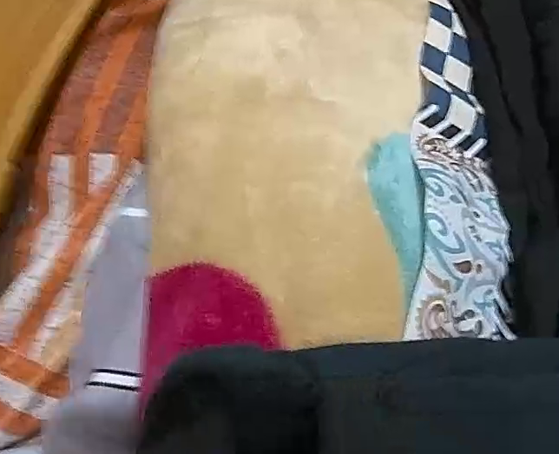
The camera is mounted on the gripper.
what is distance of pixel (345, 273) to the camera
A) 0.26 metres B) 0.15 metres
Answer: B) 0.15 metres
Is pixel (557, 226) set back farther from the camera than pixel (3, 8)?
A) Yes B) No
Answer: B) No
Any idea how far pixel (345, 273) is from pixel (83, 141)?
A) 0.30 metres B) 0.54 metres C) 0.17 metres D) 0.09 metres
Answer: C) 0.17 metres
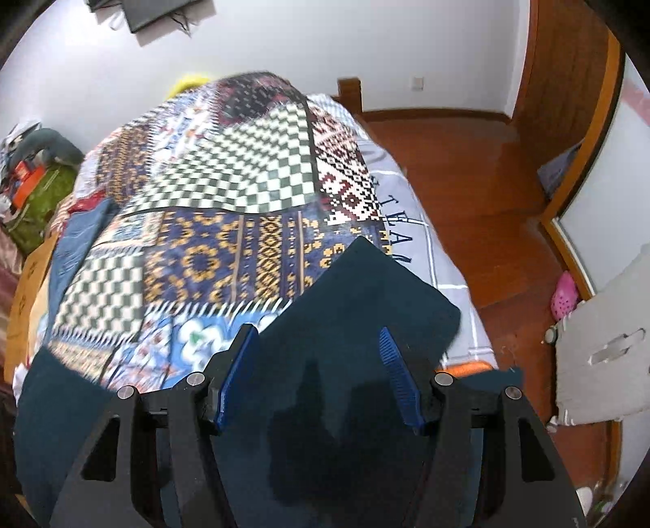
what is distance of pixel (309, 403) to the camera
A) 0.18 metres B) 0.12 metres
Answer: A) 0.18 metres
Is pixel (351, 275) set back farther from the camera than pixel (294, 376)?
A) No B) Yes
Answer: B) Yes
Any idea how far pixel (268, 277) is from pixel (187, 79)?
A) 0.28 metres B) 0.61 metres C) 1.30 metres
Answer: C) 1.30 metres
